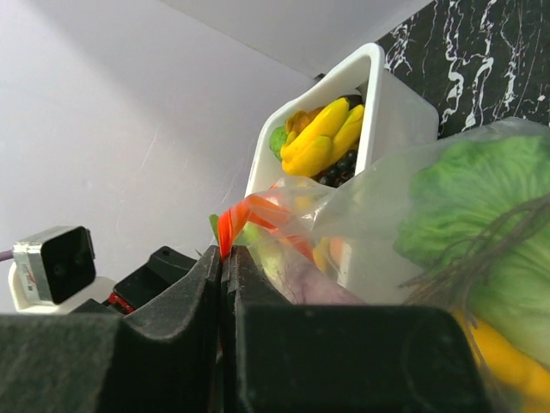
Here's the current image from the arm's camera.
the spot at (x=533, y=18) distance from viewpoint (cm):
45.9
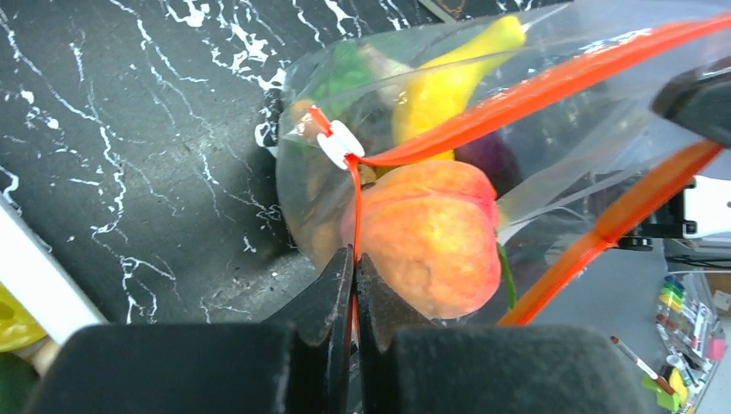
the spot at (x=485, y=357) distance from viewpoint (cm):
3.1
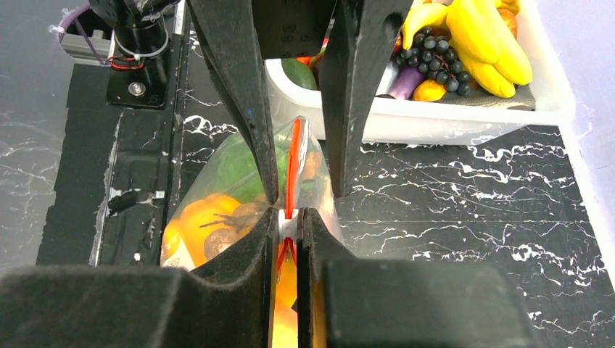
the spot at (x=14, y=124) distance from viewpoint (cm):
35.9
